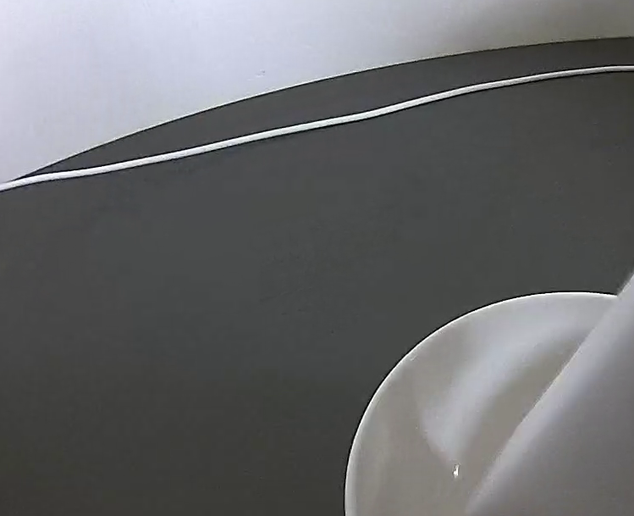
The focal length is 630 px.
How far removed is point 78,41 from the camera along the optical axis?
1.121 feet

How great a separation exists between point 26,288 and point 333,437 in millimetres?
156

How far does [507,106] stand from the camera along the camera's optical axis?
328 millimetres

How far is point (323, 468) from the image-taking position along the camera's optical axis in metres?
0.17

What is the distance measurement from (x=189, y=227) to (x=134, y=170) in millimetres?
70

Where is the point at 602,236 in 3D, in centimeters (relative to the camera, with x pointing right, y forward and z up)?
(11.0, 23.6, 1.2)

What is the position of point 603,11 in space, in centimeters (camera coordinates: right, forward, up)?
(19.5, 40.8, 18.7)

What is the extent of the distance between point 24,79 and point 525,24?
31.7 centimetres

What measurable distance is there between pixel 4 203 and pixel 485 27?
31.0 centimetres

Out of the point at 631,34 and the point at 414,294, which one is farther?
the point at 631,34

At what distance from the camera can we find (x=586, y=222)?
244mm

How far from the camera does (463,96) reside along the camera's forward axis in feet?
1.12

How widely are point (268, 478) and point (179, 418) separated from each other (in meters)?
0.04

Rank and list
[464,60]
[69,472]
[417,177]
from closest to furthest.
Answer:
[69,472]
[417,177]
[464,60]

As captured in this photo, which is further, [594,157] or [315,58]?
[315,58]

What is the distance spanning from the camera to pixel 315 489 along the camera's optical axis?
6.55 inches

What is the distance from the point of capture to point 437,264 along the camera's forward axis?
23.2 cm

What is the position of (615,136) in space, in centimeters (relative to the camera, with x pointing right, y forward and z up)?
(14.7, 29.9, 6.7)

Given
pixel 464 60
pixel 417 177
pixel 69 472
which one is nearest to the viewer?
pixel 69 472

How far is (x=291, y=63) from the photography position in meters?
0.39

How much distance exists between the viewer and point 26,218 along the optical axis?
0.30 metres

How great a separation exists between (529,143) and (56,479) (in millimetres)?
247
